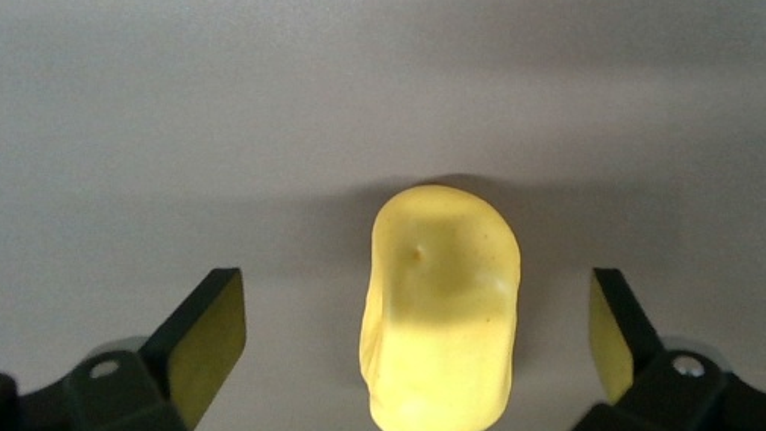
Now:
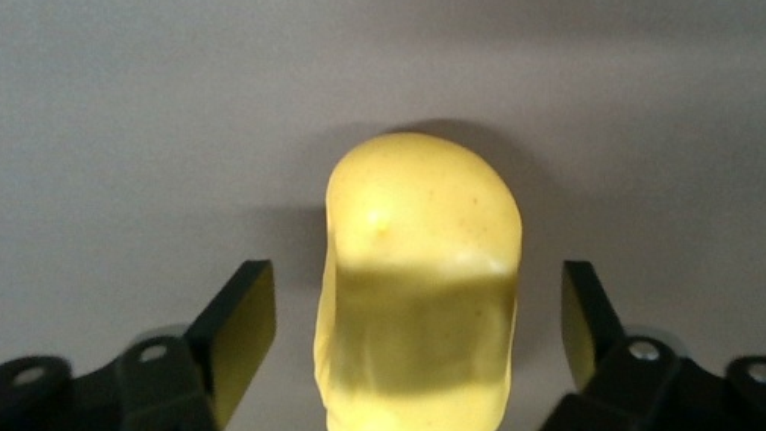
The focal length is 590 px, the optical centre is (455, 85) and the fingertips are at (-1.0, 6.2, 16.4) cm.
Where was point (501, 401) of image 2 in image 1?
[504, 392]
